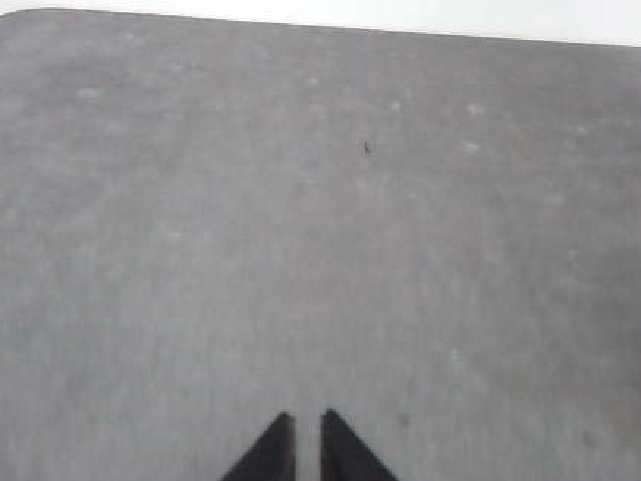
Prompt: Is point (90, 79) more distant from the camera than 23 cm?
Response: yes

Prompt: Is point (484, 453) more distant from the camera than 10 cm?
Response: yes

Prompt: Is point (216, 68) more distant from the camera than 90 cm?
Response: no

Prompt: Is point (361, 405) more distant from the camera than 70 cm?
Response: no

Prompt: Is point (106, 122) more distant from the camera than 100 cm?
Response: no

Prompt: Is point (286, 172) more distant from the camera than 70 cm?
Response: no

